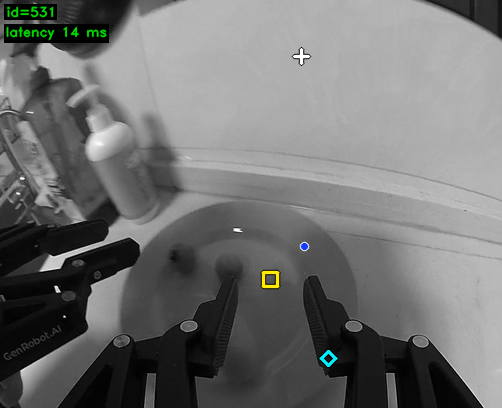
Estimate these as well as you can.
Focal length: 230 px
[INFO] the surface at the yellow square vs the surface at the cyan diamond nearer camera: The surface at the cyan diamond
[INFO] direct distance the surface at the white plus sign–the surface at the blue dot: 0.181 metres
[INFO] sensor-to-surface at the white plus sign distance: 0.175 metres
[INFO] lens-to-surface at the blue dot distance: 0.220 metres
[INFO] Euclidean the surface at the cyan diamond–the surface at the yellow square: 0.149 metres
